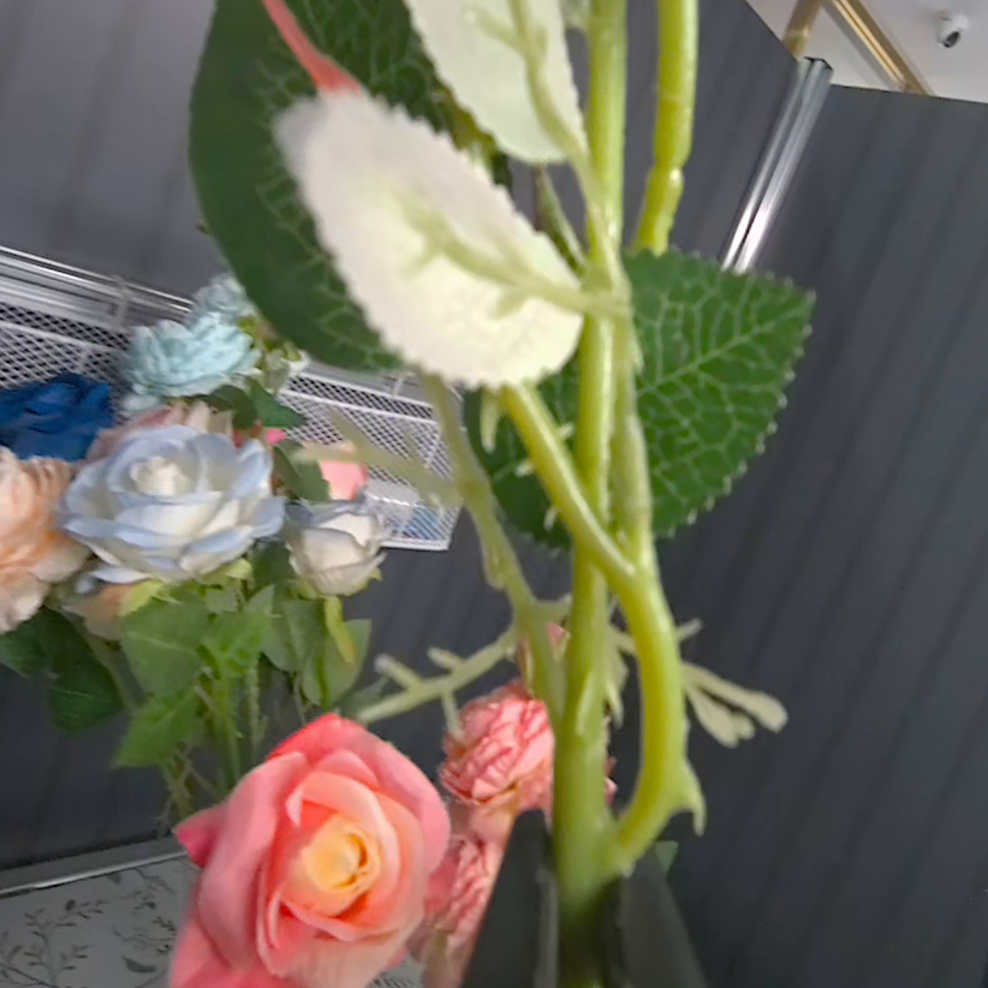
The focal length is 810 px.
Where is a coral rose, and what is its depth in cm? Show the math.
Location: (320, 850)
Endpoints: (223, 803), (367, 983)
Size in pixels = sqrt((367 - 223)^2 + (983 - 803)^2) = 231 px
Actual size: about 6.5 cm
Distance = focal length * actual size / size in pixels = 810 * 6.5 / 231 = 22.8 cm
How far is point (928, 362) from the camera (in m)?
0.862
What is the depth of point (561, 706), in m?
0.090
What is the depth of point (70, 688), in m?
0.371
